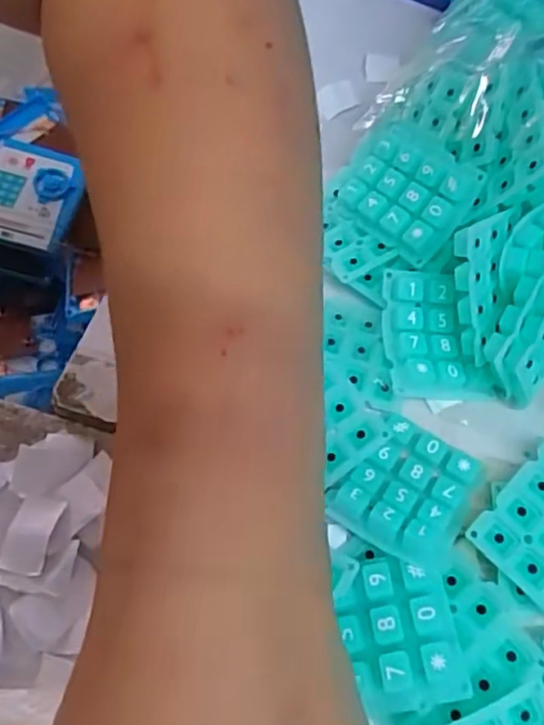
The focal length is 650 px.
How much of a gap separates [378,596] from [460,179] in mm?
175

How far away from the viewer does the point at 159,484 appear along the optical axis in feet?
0.402

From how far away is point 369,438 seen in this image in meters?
0.261

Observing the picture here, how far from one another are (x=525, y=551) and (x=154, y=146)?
0.191 meters

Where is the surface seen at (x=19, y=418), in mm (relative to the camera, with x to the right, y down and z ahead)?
(-112, 24, 296)

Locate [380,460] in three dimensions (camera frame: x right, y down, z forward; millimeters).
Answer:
(44, 39, 263)

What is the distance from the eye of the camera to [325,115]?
37.3 centimetres

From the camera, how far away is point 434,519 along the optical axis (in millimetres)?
248

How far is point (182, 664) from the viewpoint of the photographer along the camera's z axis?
0.118m

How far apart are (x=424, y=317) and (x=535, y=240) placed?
5.6 cm

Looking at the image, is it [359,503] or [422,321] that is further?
[422,321]

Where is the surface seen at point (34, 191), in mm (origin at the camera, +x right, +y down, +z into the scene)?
(-324, -234, 894)

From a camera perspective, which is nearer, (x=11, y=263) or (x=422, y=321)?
(x=422, y=321)

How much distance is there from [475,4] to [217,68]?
8.98 inches

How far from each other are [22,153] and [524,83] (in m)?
0.812

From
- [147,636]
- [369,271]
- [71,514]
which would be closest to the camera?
[147,636]

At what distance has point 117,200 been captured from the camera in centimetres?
16.1

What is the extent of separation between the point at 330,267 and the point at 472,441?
101 millimetres

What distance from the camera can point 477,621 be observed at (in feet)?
0.767

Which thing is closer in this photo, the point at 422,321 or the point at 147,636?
the point at 147,636

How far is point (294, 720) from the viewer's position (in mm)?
125

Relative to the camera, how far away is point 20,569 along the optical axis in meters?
0.262

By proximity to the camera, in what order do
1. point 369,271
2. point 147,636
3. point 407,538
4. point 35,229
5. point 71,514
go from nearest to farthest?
point 147,636 → point 407,538 → point 71,514 → point 369,271 → point 35,229
